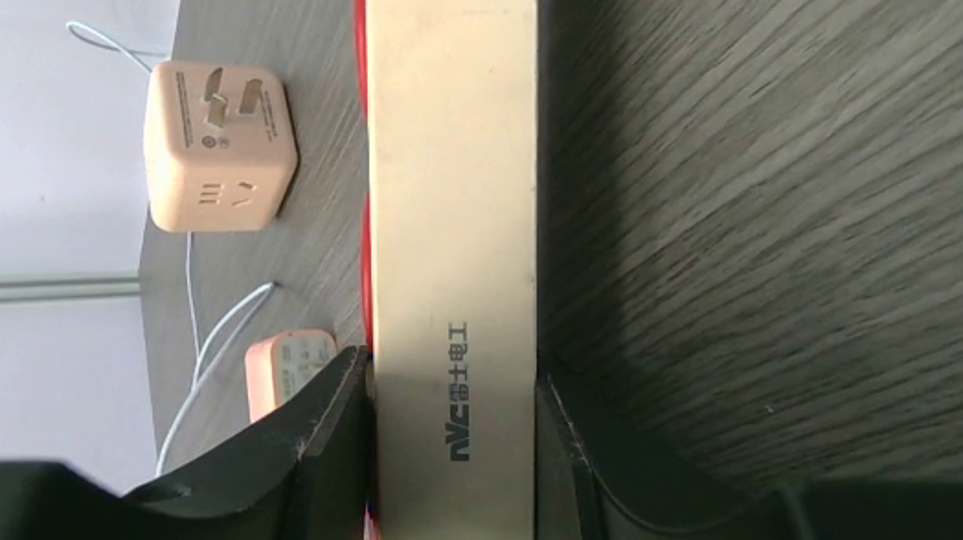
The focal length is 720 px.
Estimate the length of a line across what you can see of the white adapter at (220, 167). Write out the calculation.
Physical span: about 7.6 cm
Endpoints: (220, 65), (220, 230)
Span in pixels = 230 - 65 = 165 px
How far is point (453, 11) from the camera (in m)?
0.12
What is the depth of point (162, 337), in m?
0.76
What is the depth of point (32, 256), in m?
0.88
